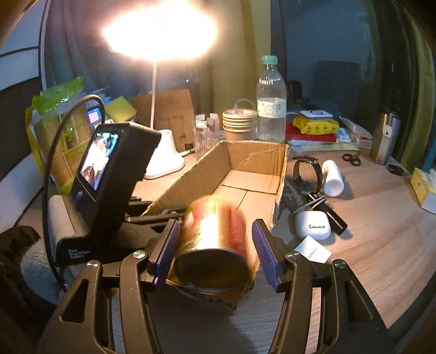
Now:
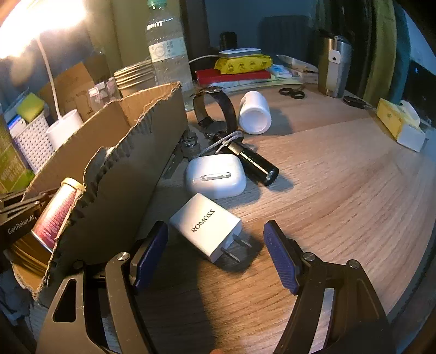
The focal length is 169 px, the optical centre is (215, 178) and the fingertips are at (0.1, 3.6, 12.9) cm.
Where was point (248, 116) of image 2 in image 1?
[330, 184]
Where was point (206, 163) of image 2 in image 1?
[309, 216]
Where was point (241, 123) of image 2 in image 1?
[324, 188]
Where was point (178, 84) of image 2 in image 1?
[287, 148]
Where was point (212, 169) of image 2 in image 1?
[313, 221]
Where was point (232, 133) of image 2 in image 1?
[322, 196]
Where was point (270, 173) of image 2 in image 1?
[343, 228]
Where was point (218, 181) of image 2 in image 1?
[317, 229]
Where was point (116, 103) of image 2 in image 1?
[225, 144]
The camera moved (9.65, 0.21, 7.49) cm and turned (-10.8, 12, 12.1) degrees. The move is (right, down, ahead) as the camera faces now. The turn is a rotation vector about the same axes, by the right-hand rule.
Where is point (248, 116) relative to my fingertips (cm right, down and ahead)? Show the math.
Same point in image 1: (330, 184)
Lens distortion: too large to triangulate
Estimated depth ≈ 19.6 cm
Right of the camera ≈ 4.0 cm
Down from the camera ≈ -7.6 cm
From the fingertips = (right, down, depth) − fingertips = (4.0, -7.6, 19.6) − (0.1, 3.6, 12.9) = (3.9, -11.2, 6.7) cm
If I closed now, would that point be between the fingertips? no
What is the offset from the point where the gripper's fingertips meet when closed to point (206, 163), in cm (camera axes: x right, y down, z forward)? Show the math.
Same point in image 1: (309, 216)
Lens distortion: too large to triangulate
Estimated depth ≈ 15.1 cm
Right of the camera = (x − centre x) × depth / focal length = (206 − 215) × 15.1 / 169 = -0.8 cm
Down from the camera = (y − centre y) × depth / focal length = (163 − 178) × 15.1 / 169 = -1.3 cm
From the fingertips = (right, down, depth) − fingertips = (-0.8, -1.3, 15.1) − (0.1, 3.6, 12.9) = (-0.9, -4.9, 2.2) cm
If I closed now, would that point be between the fingertips? no
